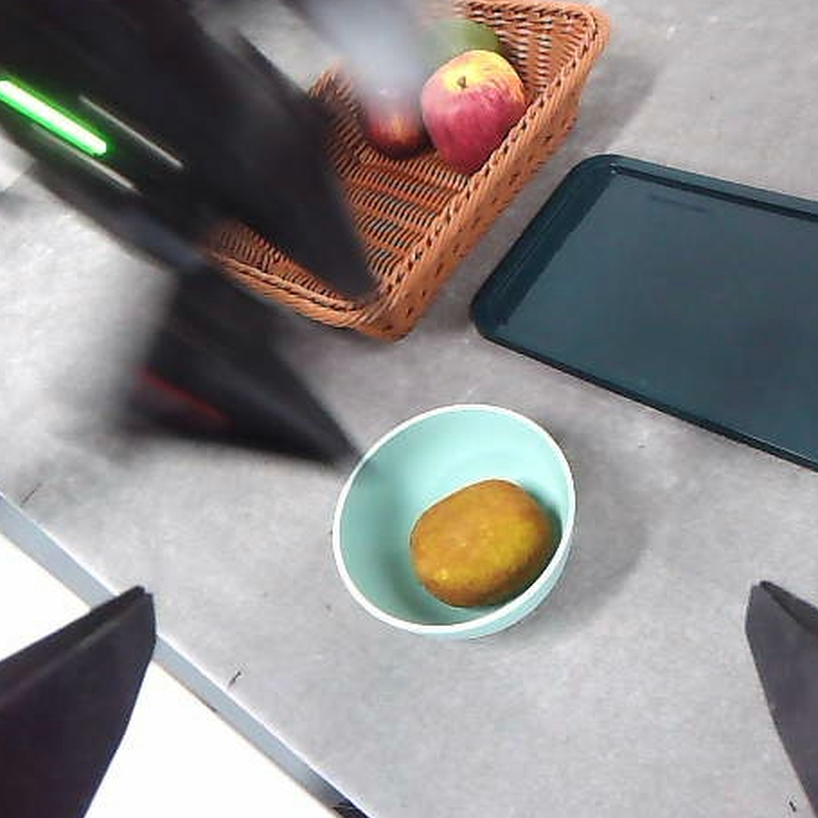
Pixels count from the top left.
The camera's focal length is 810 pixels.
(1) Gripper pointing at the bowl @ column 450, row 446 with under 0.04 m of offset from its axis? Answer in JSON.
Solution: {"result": false}
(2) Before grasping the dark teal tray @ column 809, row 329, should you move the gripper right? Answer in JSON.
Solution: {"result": true}
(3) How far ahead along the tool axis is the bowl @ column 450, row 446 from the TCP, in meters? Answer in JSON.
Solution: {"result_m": 0.294}
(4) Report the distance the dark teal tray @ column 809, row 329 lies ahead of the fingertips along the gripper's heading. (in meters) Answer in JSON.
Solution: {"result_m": 0.324}
